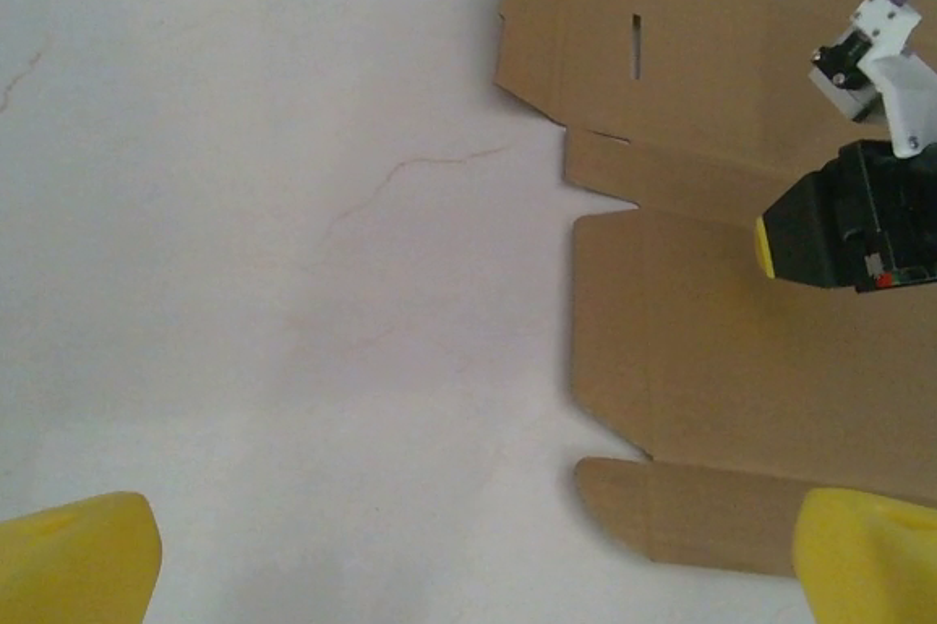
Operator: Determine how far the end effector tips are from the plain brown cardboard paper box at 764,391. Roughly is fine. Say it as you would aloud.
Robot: thirteen inches
